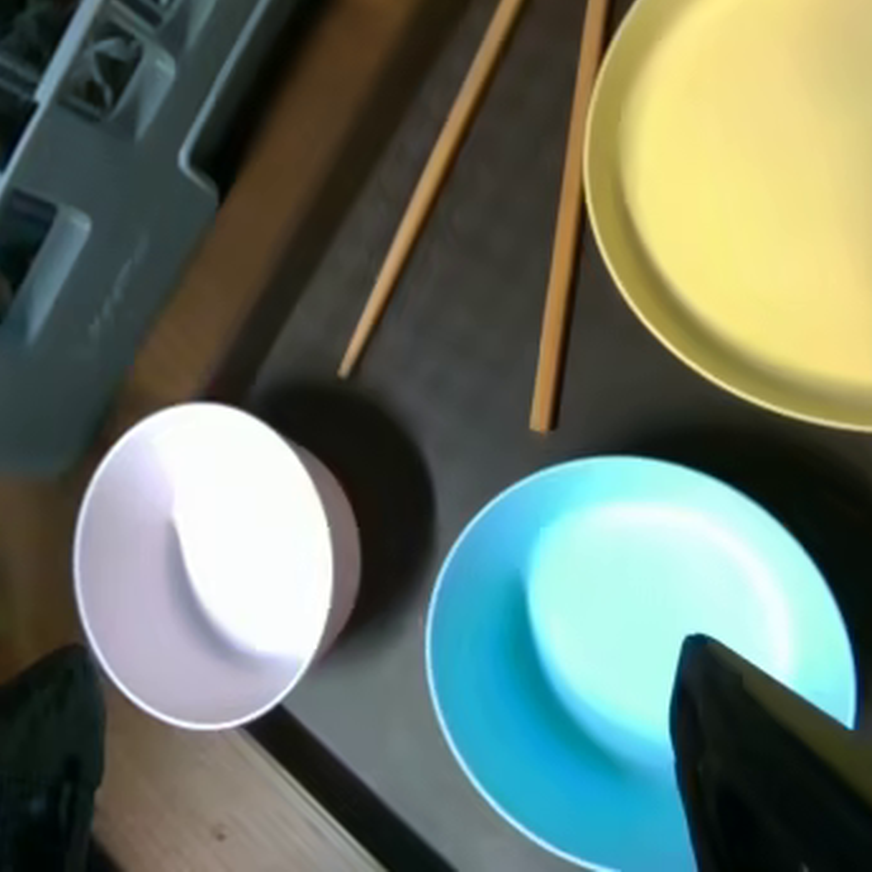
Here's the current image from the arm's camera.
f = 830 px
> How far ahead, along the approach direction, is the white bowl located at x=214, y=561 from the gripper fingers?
approximately 225 mm
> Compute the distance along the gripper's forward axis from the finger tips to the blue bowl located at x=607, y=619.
approximately 154 mm
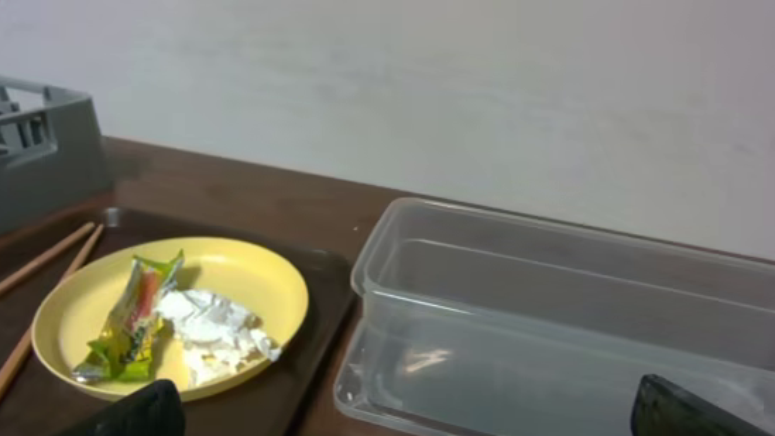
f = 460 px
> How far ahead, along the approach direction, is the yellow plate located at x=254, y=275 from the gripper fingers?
approximately 289 mm
